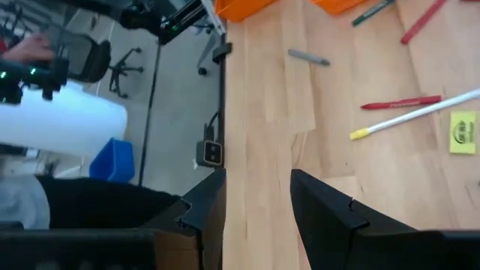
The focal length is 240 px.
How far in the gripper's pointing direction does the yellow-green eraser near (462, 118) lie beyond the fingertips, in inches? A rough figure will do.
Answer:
6
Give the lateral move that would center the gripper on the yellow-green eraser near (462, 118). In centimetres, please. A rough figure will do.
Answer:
24 to the right
